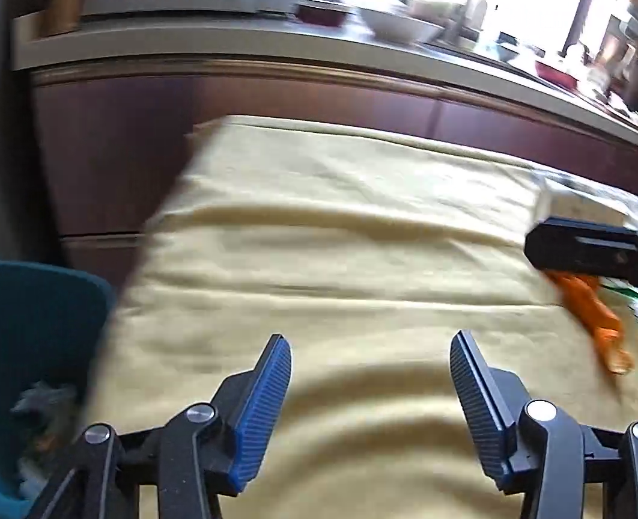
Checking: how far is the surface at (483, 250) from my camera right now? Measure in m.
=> 0.263 metres
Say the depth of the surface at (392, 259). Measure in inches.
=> 9.5 inches
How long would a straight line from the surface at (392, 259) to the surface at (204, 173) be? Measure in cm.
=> 16.0 centimetres
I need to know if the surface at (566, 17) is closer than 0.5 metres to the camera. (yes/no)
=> no
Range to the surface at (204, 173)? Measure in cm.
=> 27.8 centimetres
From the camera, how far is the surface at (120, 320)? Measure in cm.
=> 17.0 centimetres
